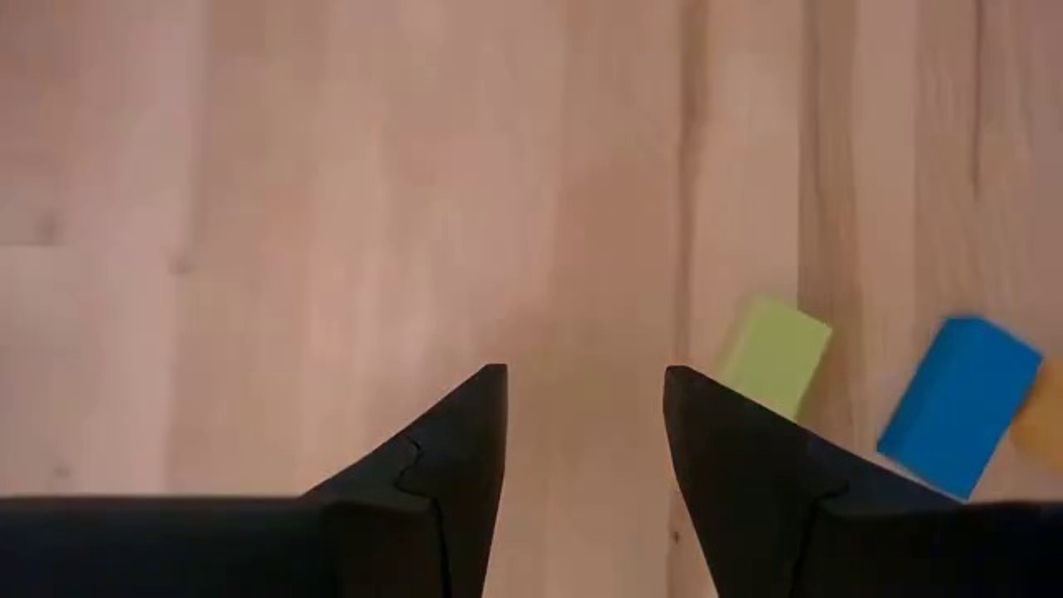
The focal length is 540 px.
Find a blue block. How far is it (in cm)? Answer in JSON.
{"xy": [959, 404], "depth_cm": 18.9}
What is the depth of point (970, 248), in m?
0.205
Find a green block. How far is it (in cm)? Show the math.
Position in the image: (773, 352)
Opposite edges: (735, 332), (815, 374)
Apparent size = sqrt((815 - 735)^2 + (374 - 332)^2) = 90 px
Real size: about 3.1 cm
Distance = focal length * real size / apparent size = 540 * 3.1 / 90 = 18.6 cm
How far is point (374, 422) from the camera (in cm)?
19.6
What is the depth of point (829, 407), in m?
0.201
